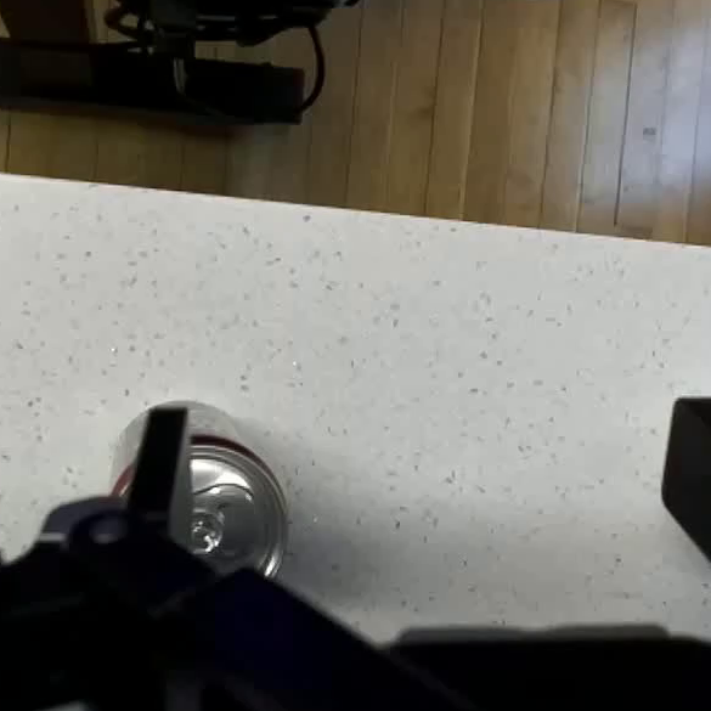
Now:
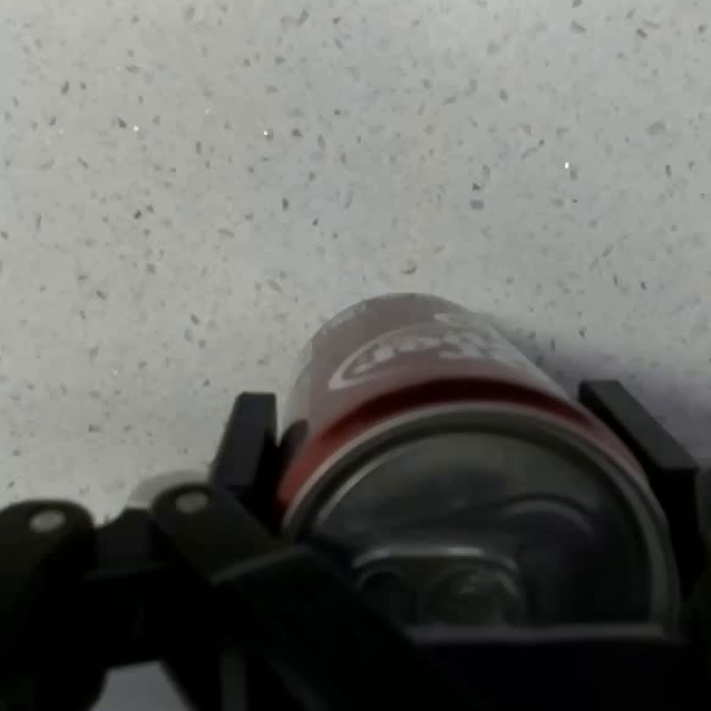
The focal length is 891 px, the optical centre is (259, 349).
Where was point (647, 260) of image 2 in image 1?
[333, 413]
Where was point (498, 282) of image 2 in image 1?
[248, 430]
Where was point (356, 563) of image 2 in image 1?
moved
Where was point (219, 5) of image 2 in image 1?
[68, 272]
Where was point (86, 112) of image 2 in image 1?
out of view
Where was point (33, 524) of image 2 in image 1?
on the gripper
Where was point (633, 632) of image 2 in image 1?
on the gripper
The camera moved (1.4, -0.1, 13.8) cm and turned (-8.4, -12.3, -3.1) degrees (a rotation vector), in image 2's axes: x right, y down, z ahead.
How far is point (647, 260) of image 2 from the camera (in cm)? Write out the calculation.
In image 1: (333, 413)
Lens distortion: small
Without the rotation = (333, 413) rotated by (8.4, 12.3, 3.1) degrees = (532, 291)
Shift in x = 532 - 647 = -115 px
Pixels from centre = 532 - 259 = 273 px
Depth = (focal length * move right - pixels from centre * move ahead) / shift = (891 * 1.4 - 273 * 13.8) / (-115) = (1247.4 - 3767.4) / (-115) = -2520 / (-115) = 21.9 cm
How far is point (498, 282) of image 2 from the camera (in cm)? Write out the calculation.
In image 1: (248, 430)
Lens distortion: small
Without the rotation = (248, 430) rotated by (8.4, 12.3, 3.1) degrees = (441, 304)
Shift in x = 441 - 498 = -57 px
Pixels from centre = 441 - 259 = 182 px
Depth = (focal length * move right - pixels from centre * move ahead) / shift = (891 * 1.4 - 182 * 13.8) / (-57) = (1247.4 - 2511.6) / (-57) = -1264.2 / (-57) = 22.2 cm
